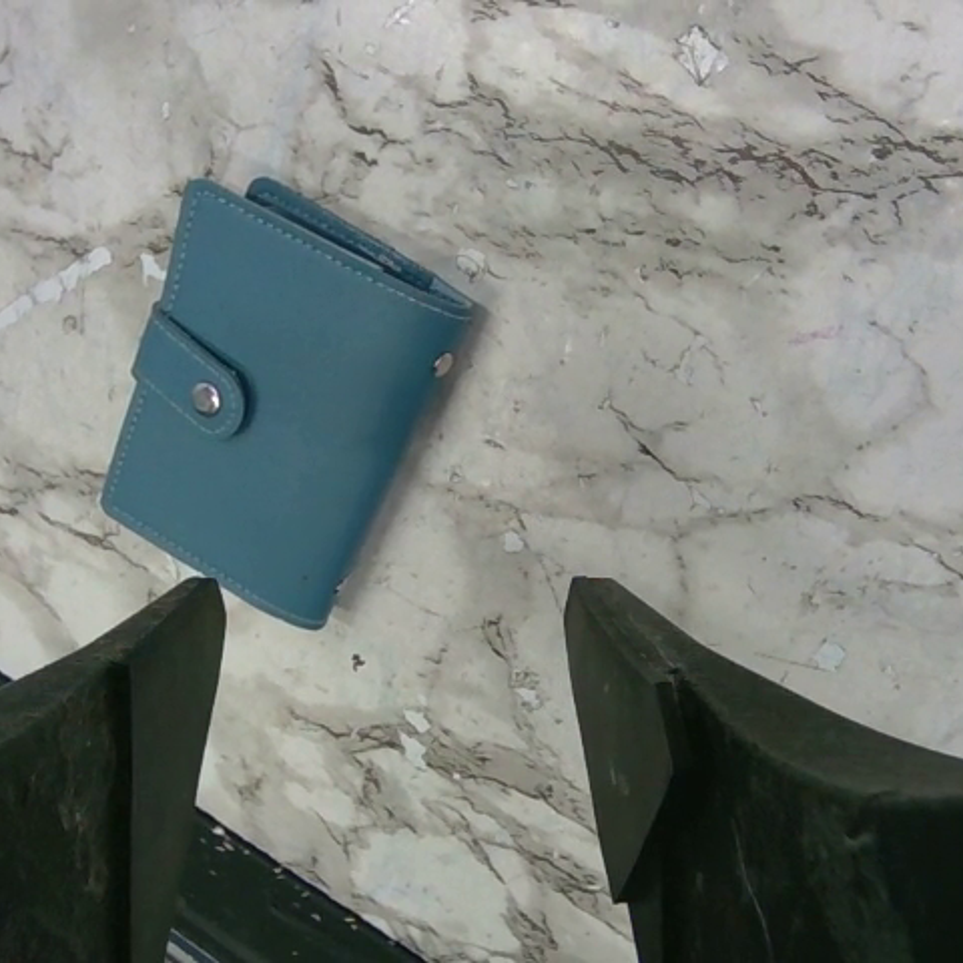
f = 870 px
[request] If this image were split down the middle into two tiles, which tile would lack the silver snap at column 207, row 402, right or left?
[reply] right
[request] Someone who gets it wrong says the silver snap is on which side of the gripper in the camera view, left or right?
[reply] right
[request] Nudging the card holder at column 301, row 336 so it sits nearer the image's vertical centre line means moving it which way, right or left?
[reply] right
